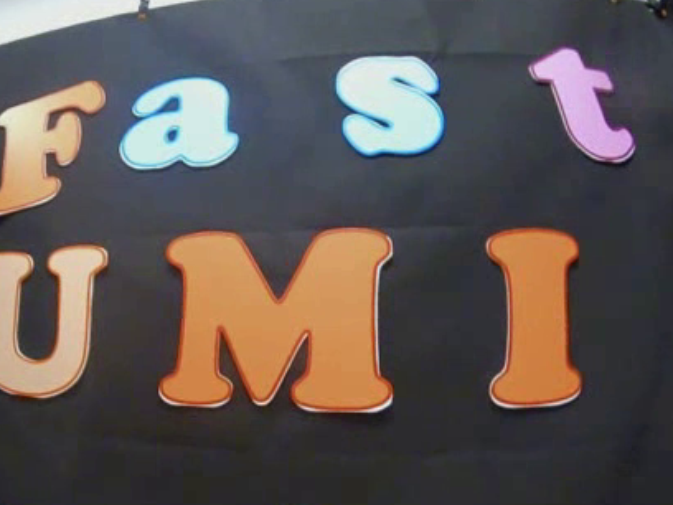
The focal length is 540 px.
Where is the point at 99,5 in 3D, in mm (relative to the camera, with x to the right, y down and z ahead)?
(-626, -870, 1355)

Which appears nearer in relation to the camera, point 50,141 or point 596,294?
point 596,294

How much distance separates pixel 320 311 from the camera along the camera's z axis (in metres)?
0.875

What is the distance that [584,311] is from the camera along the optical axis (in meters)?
0.854

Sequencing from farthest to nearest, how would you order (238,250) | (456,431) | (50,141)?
(50,141) → (238,250) → (456,431)

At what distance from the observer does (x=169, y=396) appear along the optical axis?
2.754 ft

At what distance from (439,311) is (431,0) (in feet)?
2.637

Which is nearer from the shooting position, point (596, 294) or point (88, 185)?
point (596, 294)

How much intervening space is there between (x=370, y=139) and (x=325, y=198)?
16.3 centimetres

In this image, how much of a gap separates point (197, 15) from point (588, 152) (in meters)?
0.935

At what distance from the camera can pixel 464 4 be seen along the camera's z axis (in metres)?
1.116

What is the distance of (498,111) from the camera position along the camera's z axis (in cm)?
99.7

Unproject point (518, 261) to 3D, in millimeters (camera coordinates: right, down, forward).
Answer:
(314, 11, 889)

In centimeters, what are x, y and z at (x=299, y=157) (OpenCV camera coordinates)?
(-6.1, -19.9, 98.8)

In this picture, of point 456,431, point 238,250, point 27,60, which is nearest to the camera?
point 456,431

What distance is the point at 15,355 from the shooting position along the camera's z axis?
887mm

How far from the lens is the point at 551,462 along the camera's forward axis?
772 millimetres

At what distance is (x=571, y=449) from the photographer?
30.58 inches

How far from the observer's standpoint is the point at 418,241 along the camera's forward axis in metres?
0.912

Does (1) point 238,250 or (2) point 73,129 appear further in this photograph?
(2) point 73,129

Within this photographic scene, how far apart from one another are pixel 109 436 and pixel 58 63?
41.13 inches

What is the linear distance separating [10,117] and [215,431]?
985 mm

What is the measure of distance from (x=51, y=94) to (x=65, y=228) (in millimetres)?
439
